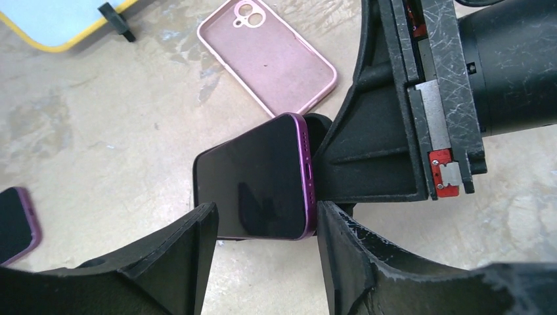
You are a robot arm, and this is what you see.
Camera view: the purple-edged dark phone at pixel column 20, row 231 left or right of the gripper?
Left

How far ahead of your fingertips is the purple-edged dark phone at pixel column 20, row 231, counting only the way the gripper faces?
About 53mm

